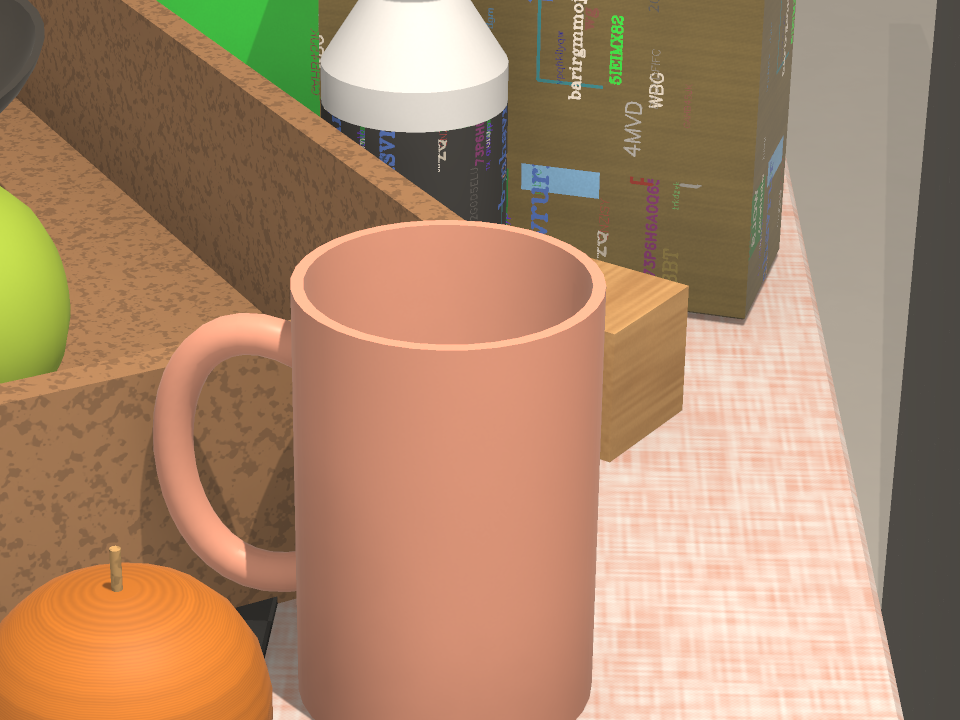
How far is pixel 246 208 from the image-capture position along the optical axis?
2.759 ft

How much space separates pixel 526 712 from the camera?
0.63 meters

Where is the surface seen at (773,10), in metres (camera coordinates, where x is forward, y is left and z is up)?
(0.820, -0.090, 0.107)

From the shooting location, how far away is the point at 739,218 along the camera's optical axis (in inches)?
32.84

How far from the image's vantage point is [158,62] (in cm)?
88.1

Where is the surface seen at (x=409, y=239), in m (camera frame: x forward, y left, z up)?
(0.645, 0.017, 0.029)

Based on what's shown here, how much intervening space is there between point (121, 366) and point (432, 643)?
0.343 ft

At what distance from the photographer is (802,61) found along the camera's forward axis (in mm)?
3433

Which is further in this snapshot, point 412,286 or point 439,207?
point 439,207

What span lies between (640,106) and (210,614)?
0.982 feet

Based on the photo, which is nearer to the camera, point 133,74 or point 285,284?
point 285,284

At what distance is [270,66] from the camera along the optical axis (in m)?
0.99

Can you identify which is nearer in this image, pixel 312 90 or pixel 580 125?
pixel 580 125

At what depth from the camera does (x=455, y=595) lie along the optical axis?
61.0 cm

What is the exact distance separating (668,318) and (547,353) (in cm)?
18.7

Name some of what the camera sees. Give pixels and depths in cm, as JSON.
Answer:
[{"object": "mug", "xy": [423, 470], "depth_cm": 59.6}]

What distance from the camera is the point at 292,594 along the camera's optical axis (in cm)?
69.6

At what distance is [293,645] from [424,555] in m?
0.08
